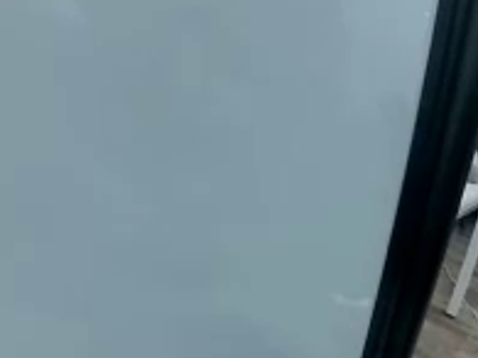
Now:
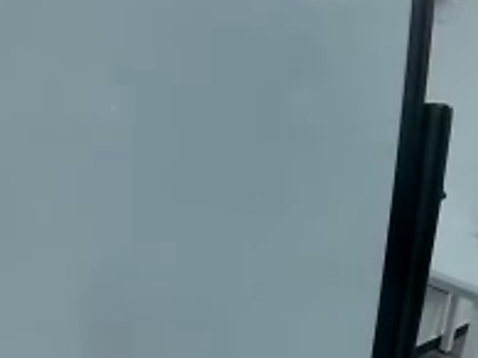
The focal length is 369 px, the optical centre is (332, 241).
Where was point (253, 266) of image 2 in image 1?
[148, 12]
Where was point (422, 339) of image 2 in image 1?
hidden
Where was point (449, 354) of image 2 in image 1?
hidden
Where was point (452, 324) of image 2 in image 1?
hidden
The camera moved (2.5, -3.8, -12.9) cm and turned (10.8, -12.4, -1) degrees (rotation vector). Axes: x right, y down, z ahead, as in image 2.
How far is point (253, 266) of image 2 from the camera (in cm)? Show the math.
Same point in image 1: (148, 12)
Lens distortion: too large to triangulate
Depth by eye ≈ 18.7 cm
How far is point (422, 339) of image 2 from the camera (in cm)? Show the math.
Same point in image 1: hidden, so can't triangulate
Depth by eye ≈ 202.7 cm
